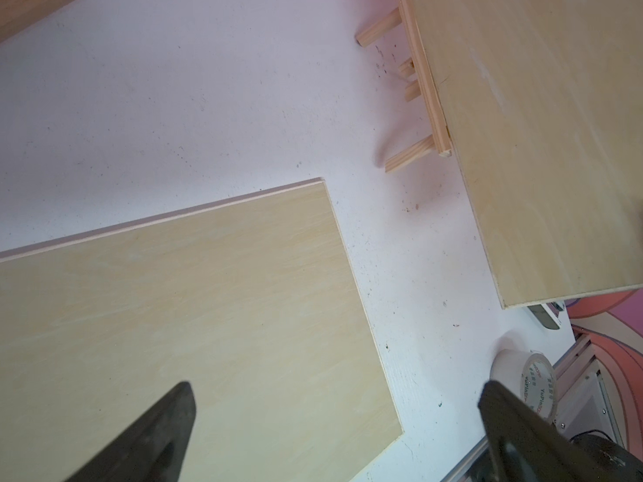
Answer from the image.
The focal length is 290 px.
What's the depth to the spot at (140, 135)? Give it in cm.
From the lens, the spot at (140, 135) is about 27.8 cm away.

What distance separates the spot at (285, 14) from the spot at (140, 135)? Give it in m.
The real-world distance between the spot at (285, 14) and the spot at (140, 135) is approximately 0.231 m.

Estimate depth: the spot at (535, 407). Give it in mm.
The range from the camera to the spot at (535, 407) is 434 mm.

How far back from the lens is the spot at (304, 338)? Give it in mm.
The spot at (304, 338) is at a depth of 316 mm.

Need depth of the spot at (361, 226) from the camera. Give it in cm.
The estimated depth of the spot at (361, 226) from the camera is 37.2 cm.

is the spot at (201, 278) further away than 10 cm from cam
yes

